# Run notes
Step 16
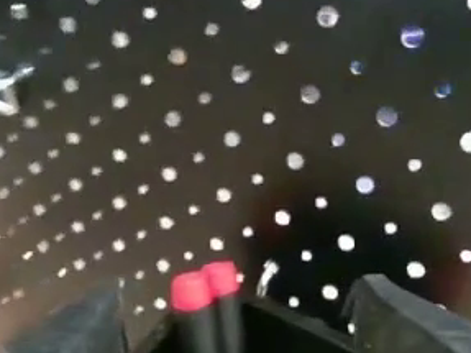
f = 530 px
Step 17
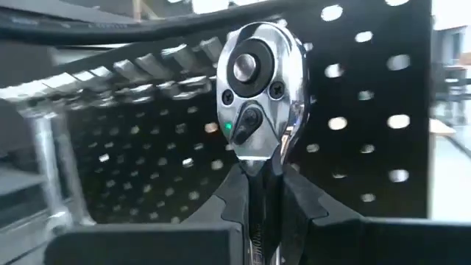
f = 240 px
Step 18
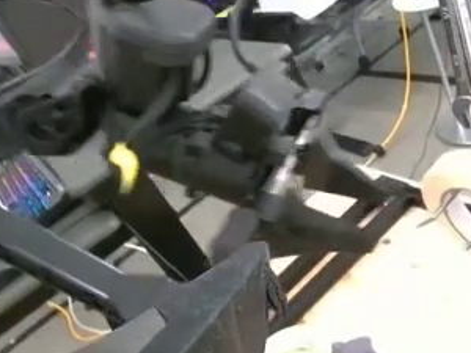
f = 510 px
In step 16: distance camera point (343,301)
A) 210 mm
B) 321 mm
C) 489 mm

A) 210 mm

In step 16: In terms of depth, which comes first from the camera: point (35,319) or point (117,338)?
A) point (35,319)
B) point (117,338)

B) point (117,338)

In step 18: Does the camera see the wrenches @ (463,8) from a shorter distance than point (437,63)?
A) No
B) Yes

B) Yes

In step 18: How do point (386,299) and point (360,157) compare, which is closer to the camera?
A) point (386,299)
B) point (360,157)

A) point (386,299)

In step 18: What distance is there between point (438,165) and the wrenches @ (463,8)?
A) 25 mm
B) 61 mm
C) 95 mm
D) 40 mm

C) 95 mm

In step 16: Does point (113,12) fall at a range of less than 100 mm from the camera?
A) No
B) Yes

A) No

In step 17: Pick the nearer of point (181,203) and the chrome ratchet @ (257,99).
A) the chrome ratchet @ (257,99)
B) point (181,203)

A) the chrome ratchet @ (257,99)

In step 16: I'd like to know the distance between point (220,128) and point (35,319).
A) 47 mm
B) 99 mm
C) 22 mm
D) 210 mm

D) 210 mm

